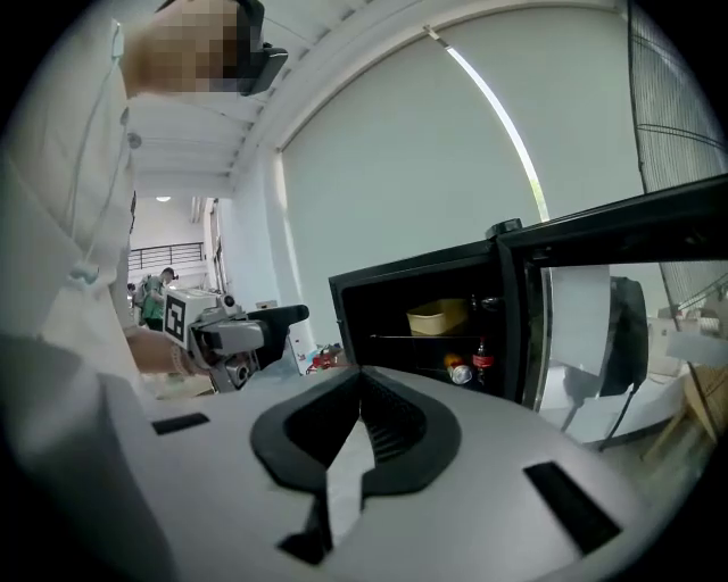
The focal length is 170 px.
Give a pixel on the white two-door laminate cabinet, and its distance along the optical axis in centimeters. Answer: not found
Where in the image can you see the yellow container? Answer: (440,317)
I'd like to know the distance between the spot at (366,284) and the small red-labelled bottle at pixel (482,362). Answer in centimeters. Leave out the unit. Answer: 36.5
